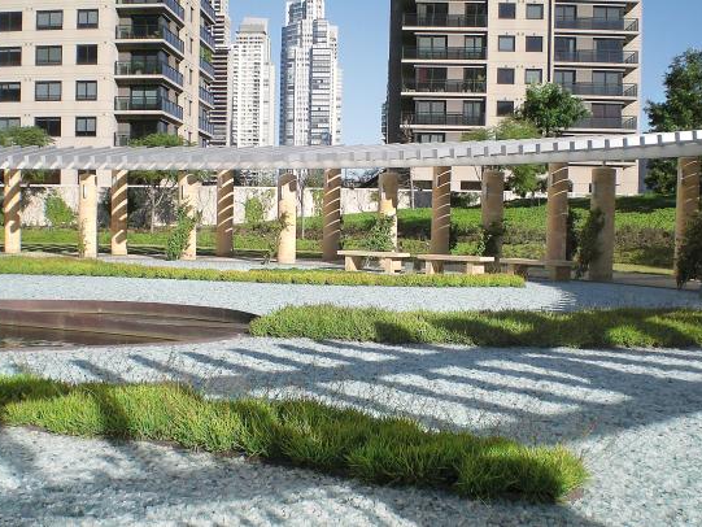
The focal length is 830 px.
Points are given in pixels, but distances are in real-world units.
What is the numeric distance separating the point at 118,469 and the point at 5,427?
121cm

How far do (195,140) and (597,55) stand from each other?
2488cm

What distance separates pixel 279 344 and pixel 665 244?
19.7m

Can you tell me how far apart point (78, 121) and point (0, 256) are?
26980 mm

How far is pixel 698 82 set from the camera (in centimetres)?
3705

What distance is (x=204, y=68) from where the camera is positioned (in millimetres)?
53970

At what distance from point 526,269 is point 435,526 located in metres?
15.3

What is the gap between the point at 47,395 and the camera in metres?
5.26

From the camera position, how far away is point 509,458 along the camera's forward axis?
154 inches

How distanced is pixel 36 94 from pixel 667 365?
4328cm

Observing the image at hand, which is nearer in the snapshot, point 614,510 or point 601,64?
point 614,510

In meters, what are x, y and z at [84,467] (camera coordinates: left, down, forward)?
(1.33, 1.03, 4.13)

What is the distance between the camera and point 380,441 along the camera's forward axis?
13.7 feet

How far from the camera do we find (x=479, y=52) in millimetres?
49013

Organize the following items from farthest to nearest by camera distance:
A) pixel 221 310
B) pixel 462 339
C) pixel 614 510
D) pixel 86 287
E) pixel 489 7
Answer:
pixel 489 7 → pixel 86 287 → pixel 221 310 → pixel 462 339 → pixel 614 510

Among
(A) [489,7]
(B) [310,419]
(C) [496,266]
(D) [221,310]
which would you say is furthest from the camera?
(A) [489,7]

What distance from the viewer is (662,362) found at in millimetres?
7963

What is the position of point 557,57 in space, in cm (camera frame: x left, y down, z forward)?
(-1236, -1232, 4967)

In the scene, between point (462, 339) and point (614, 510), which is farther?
point (462, 339)

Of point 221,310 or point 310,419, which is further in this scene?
point 221,310

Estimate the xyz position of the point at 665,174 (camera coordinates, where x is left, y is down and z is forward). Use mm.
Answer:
(-15416, -4364, 40773)

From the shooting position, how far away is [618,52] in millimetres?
49625

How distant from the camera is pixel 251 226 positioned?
91.7 ft
